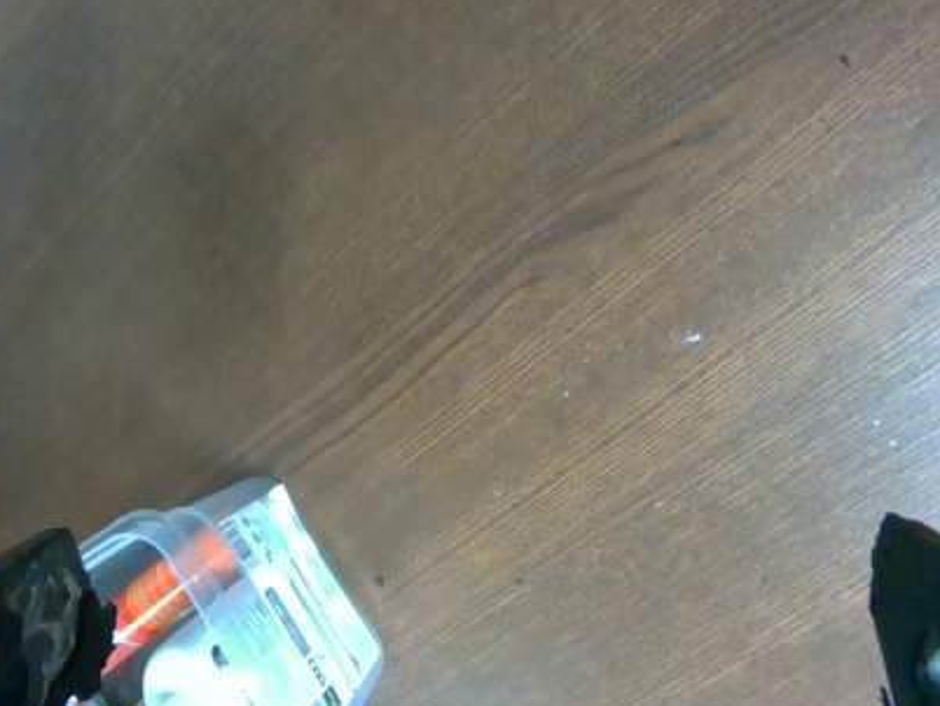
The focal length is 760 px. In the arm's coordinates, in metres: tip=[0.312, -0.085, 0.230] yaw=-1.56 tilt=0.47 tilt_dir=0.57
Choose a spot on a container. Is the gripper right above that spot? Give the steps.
Container: pixel (246, 639)
Spot straight below the gripper: (597, 354)
Gap right in the picture: about -0.123 m
Gap up in the picture: about -0.104 m
Picture right, in the arm's axes = (cos(yaw), sin(yaw)) = (cos(-1.56), sin(-1.56)) = (0.011, -1.000)
Picture up, in the arm's axes = (-sin(yaw), cos(yaw)) = (1.000, 0.011)
Move = gap right * picture right + gap up * picture up = -0.123 * (0.011, -1.000) + (-0.104) * (1.000, 0.011) = (-0.105, 0.122) m
Target = tip + move = (0.312, -0.085) + (-0.105, 0.122) = (0.207, 0.037) m
Distance to move = sqrt((-0.105)^2 + 0.122^2) = 0.161 m
Lined up (within 0.02 m)? 0.161 >= 0.02, so no
